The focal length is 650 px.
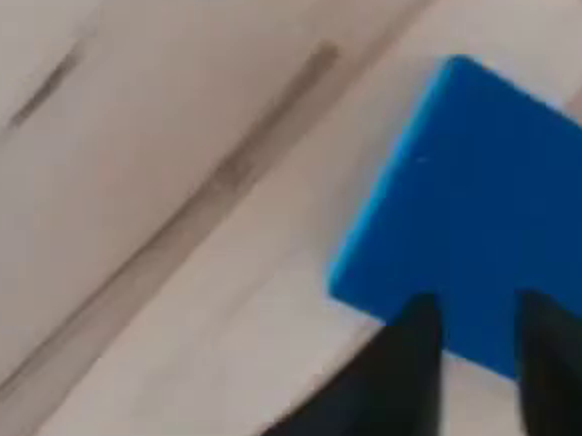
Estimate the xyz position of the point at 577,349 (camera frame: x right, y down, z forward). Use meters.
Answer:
(0.036, 0.016, 0.076)

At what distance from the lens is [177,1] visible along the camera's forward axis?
14.6 centimetres

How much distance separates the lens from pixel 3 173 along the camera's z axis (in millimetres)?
154

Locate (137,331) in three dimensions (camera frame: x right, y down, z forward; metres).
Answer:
(-0.035, 0.027, 0.164)

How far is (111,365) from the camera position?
166 millimetres

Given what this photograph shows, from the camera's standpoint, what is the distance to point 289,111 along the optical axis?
15.2 centimetres

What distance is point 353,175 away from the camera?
0.509 ft

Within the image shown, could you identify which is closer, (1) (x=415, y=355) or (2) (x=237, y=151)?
(1) (x=415, y=355)

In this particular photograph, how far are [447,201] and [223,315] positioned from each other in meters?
0.061

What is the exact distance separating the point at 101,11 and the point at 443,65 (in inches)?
2.96

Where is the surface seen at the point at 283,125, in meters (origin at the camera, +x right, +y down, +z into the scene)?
(-0.001, -0.021, 0.152)

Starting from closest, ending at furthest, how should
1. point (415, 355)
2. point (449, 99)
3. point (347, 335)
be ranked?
point (415, 355) → point (449, 99) → point (347, 335)

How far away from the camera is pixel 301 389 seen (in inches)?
6.63

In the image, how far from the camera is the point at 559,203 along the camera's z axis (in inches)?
5.72

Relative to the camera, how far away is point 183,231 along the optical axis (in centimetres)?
15.8

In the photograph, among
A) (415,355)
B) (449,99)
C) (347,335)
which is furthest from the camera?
(347,335)

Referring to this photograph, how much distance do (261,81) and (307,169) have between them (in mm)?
23

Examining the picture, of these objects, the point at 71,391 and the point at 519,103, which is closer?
the point at 519,103

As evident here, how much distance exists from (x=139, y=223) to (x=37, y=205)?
0.021 m

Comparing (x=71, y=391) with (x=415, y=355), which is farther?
(x=71, y=391)

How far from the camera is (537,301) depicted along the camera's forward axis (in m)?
0.095

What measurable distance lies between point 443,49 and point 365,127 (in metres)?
0.026
